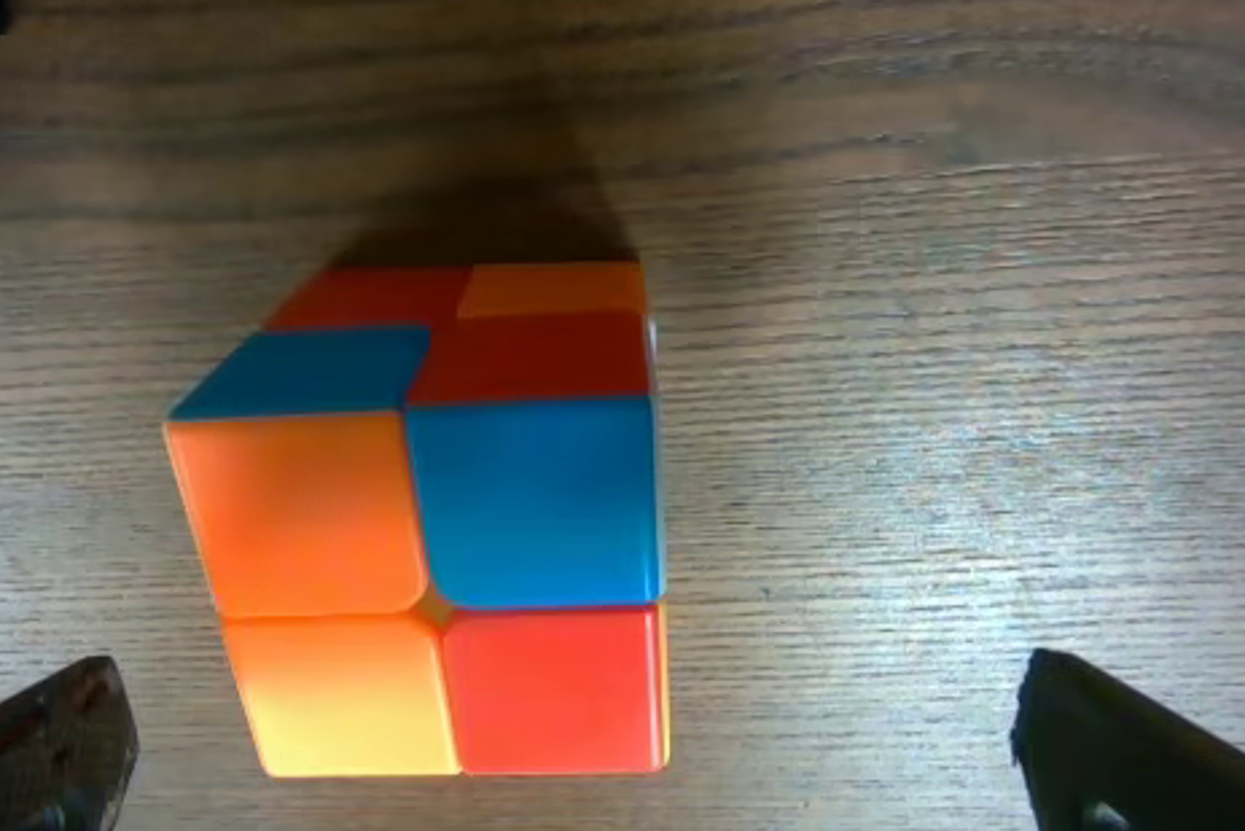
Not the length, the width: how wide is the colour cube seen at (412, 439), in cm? 4.9 centimetres
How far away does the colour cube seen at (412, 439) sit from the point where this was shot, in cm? 8.7 centimetres
